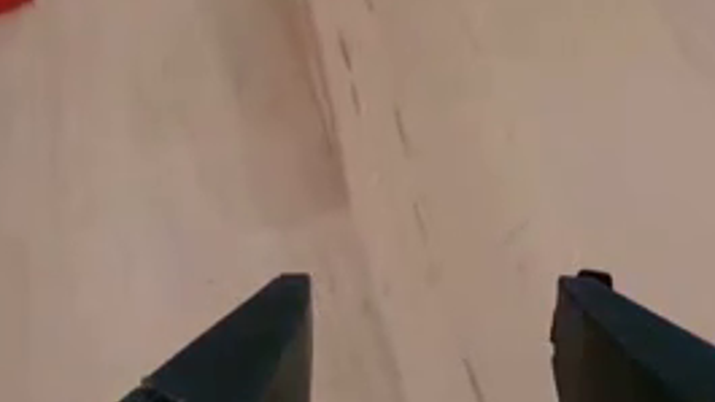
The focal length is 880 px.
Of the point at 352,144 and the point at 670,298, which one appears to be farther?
the point at 352,144

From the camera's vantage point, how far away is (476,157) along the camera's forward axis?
0.674ft

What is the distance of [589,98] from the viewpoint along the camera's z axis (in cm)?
21.4

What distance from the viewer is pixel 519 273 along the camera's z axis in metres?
0.19

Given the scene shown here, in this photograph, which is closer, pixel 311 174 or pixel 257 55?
pixel 311 174

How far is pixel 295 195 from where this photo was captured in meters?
0.20

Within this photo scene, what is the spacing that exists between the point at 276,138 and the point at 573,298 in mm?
122

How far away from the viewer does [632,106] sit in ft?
0.70

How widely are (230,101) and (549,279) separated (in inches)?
3.49

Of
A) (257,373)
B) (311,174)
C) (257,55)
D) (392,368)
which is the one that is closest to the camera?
(257,373)

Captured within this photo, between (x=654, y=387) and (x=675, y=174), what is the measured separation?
133mm

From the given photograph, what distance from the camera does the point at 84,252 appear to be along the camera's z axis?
195 millimetres

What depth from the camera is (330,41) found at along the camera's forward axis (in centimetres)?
22.8

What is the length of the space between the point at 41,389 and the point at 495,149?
112 mm

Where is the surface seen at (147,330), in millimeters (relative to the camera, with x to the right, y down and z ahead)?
(-44, 27, 184)

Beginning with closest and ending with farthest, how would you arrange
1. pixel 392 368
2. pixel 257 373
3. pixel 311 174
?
pixel 257 373
pixel 392 368
pixel 311 174

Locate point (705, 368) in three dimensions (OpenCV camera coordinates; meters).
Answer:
(0.032, 0.015, 0.080)

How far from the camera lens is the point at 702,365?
0.08 m

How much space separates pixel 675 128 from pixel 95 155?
0.456 feet

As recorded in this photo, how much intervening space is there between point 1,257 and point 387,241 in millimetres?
86

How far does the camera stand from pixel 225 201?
20.2 centimetres

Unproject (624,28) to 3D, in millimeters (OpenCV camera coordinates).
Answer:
(70, -45, 227)

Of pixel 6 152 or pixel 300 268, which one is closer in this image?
pixel 300 268
